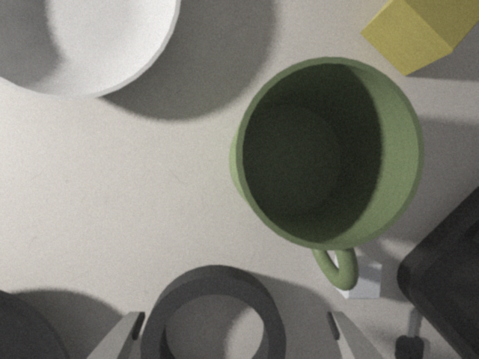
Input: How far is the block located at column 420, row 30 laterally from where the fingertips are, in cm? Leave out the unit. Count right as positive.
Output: 11.7
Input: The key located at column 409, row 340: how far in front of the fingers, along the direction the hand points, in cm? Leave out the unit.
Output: 5.3
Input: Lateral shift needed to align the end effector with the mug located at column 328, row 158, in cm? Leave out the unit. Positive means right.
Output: 7.1
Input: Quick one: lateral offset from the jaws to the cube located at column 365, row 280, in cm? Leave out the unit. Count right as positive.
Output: 9.2
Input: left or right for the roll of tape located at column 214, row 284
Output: left
